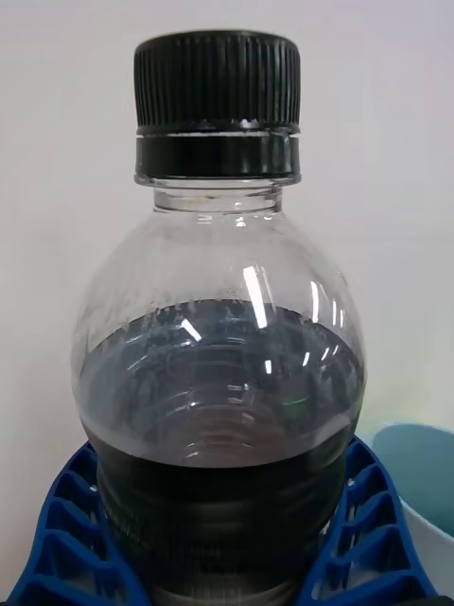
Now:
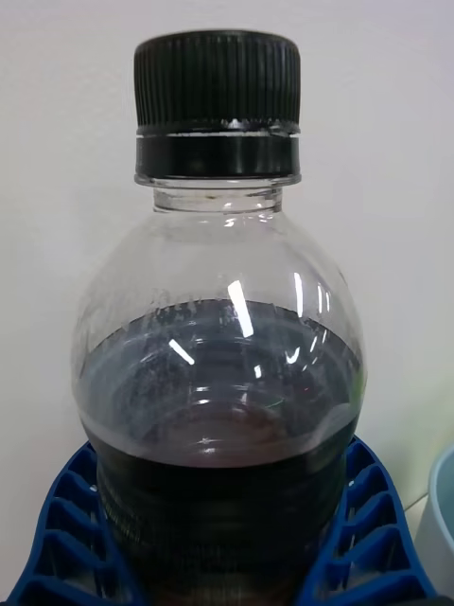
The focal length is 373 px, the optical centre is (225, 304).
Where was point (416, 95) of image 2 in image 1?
[378, 183]
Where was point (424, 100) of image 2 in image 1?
[382, 187]
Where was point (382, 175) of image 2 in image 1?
[354, 227]
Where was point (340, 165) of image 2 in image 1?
[331, 217]
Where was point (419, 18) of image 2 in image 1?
[382, 142]
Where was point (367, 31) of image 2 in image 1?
[353, 145]
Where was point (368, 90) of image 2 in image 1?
[351, 176]
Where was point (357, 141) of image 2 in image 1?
[342, 204]
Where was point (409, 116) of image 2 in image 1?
[372, 195]
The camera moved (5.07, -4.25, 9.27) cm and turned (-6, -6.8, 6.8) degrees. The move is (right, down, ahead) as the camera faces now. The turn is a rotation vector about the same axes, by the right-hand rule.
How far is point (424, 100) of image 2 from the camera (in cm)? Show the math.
Match in image 1: (382, 187)
Lens distortion: small
Without the rotation = (382, 187) rotated by (6, 6.8, -6.8) degrees = (426, 111)
Shift in y = 111 − 100 = 11 px
Pixels from centre = 111 − 304 = -193 px
Depth = (focal length × move down − pixels from centre × move ahead) / shift = (373 × (-4.25) − (-193) × 9.27) / 11 = (-1585.25 − (-1789.11)) / 11 = 203.86 / 11 = 18.5 cm
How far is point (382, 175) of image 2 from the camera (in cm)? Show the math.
Match in image 1: (354, 227)
Lens distortion: small
Without the rotation = (354, 227) rotated by (6, 6.8, -6.8) degrees = (397, 161)
Shift in x = 397 − 382 = 15 px
Pixels from centre = 397 − 225 = 172 px
Depth = (focal length × move right − pixels from centre × move ahead) / shift = (373 × 5.07 − 172 × 9.27) / 15 = (1891.11 − 1594.44) / 15 = 296.67 / 15 = 19.8 cm
